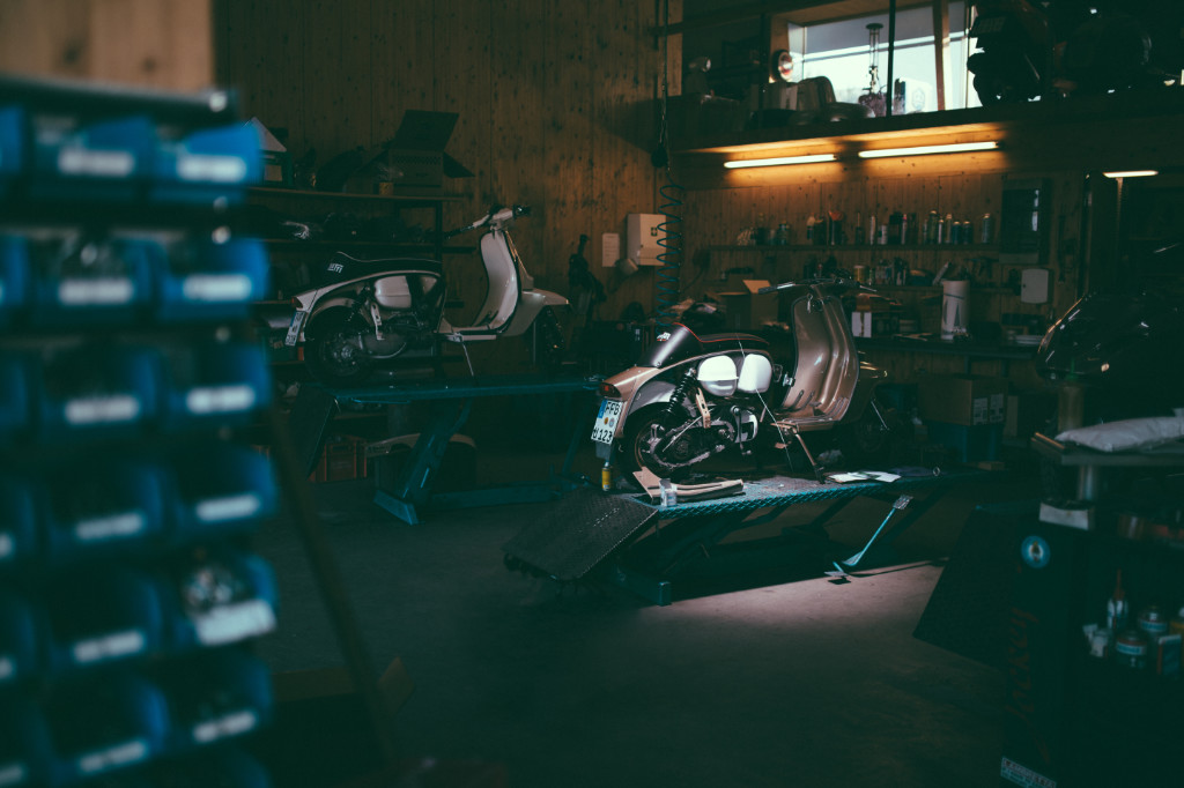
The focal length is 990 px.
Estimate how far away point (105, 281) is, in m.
1.472
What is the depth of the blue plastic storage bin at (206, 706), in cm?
162.8
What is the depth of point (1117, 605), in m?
2.316
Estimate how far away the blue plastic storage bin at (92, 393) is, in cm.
148.0
